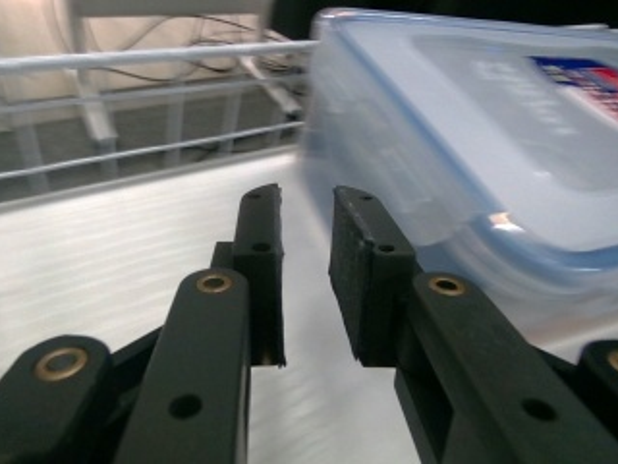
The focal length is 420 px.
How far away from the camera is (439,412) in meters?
0.07

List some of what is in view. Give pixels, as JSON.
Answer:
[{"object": "low wire rail", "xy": [89, 107]}]

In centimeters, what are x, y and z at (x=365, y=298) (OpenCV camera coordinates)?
(1.1, 1.3, 8.6)

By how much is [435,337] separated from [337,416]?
0.890 ft

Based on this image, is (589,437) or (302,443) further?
(302,443)

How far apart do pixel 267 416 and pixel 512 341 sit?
0.27 m

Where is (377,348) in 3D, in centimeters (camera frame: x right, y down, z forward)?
(1.4, 2.5, 9.0)

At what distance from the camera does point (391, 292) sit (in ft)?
0.28

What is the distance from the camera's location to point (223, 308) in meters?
0.07

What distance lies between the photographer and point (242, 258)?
8.9cm

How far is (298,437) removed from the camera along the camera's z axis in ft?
0.96

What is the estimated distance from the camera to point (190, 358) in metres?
0.06

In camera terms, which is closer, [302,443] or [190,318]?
[190,318]

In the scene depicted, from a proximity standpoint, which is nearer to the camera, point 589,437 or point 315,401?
point 589,437

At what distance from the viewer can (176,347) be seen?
0.06 metres

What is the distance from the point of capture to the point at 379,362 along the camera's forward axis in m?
0.09

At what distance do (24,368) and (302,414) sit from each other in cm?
27.2
